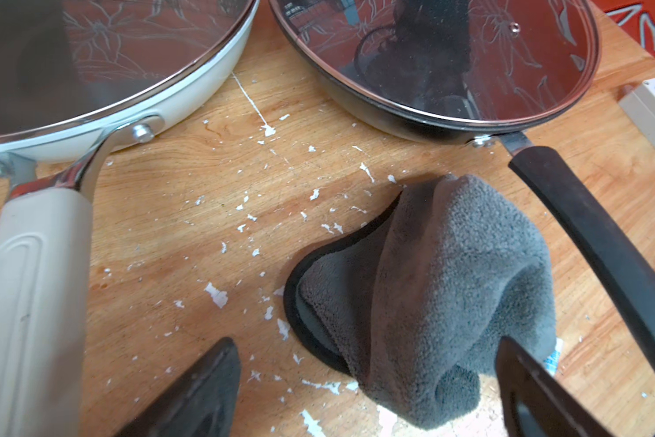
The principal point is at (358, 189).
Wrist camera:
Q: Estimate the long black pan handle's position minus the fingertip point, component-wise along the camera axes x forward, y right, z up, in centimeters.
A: (6.6, 14.1, 1.3)
